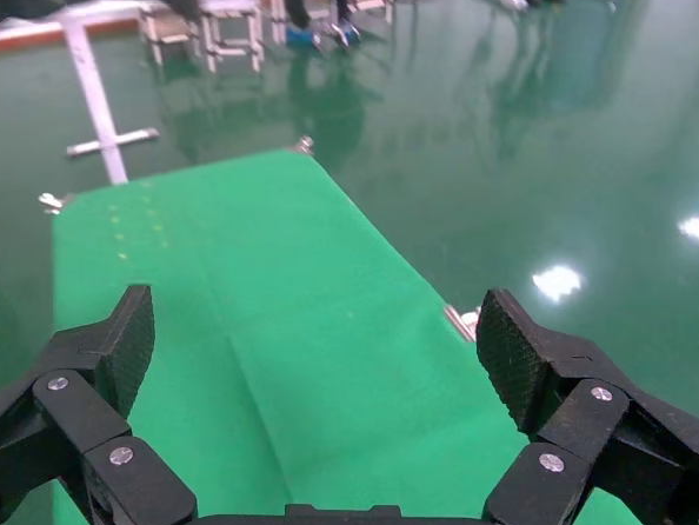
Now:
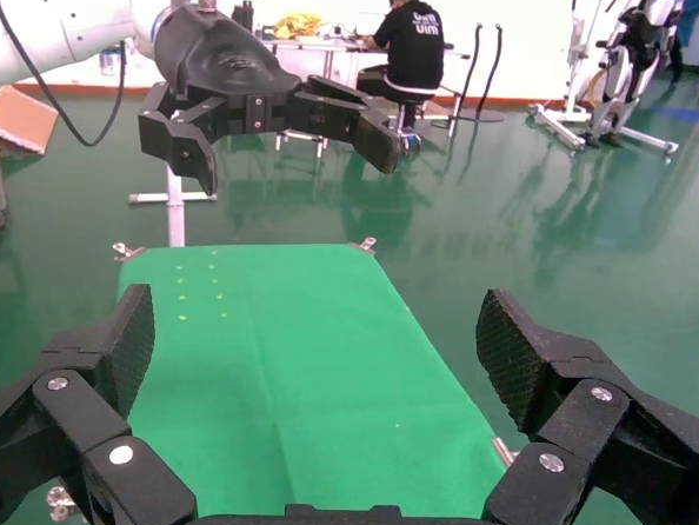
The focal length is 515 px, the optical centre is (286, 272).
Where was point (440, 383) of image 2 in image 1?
[389, 266]
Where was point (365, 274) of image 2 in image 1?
[305, 176]
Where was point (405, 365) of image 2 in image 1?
[353, 256]
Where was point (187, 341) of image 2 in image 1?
[130, 278]
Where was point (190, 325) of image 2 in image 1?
[130, 262]
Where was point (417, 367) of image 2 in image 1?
[365, 256]
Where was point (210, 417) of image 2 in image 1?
[161, 345]
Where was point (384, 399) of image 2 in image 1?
[334, 293]
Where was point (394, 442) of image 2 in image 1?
[348, 331]
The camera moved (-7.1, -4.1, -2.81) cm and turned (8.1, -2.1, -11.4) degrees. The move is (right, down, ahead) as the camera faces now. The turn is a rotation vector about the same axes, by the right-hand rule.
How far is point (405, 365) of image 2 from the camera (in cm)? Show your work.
Match in image 1: (353, 256)
Lens distortion: small
Without the rotation = (353, 256) rotated by (-8.1, 2.1, 11.4) degrees = (367, 344)
Shift in x = 367 - 405 = -38 px
Pixels from centre = 367 - 286 = 81 px
Depth = (focal length * move right - pixels from centre * move ahead) / shift = (515 * (-7.1) - 81 * (-2.81)) / (-38) = (-3656.5 - (-227.61)) / (-38) = -3428.89 / (-38) = 90.2 cm
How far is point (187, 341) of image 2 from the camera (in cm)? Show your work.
Match in image 1: (130, 278)
Lens distortion: small
Without the rotation = (130, 278) rotated by (-8.1, 2.1, 11.4) degrees = (144, 321)
Shift in x = 144 - 187 = -43 px
Pixels from centre = 144 - 286 = -142 px
Depth = (focal length * move right - pixels from centre * move ahead) / shift = (515 * (-7.1) - (-142) * (-2.81)) / (-43) = (-3656.5 - 399.02) / (-43) = -4055.52 / (-43) = 94.3 cm
